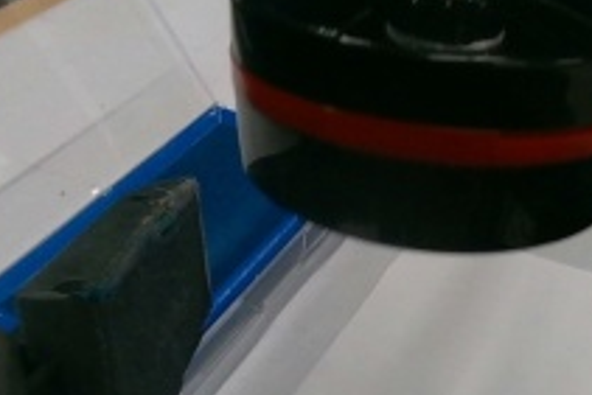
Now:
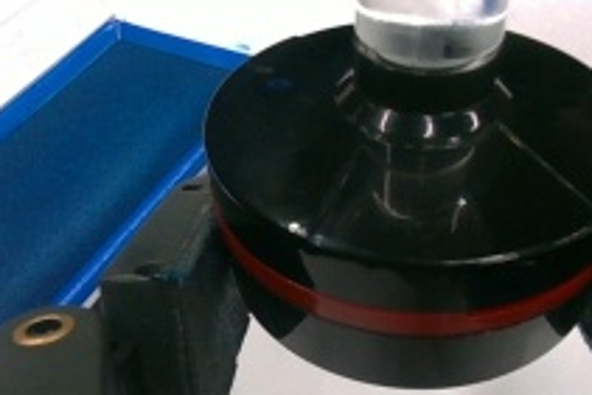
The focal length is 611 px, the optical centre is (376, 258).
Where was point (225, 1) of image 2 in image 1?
hidden
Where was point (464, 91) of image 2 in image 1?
moved
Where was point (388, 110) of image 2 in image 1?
moved
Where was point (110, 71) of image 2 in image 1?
[212, 151]
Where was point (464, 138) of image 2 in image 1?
moved
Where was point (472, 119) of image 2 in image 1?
moved
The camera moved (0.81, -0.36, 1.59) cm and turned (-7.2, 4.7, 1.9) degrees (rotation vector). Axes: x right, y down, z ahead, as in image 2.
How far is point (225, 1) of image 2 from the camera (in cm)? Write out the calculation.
Same point in image 1: hidden, so can't triangulate
Estimated depth ≈ 28.0 cm
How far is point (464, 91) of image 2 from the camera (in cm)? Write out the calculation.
Same point in image 1: it moved, so can't triangulate
Estimated depth ≈ 7.5 cm
